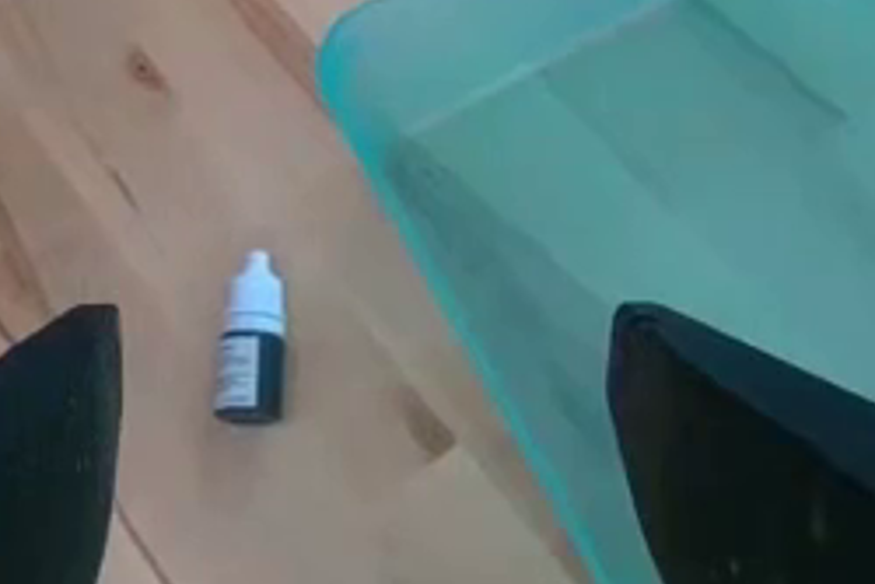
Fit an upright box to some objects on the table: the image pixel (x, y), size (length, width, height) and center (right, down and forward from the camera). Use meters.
small dropper bottle: [253, 340]; [0.048, 0.017, 0.018]; [-0.051, 0.013, 0.323] m

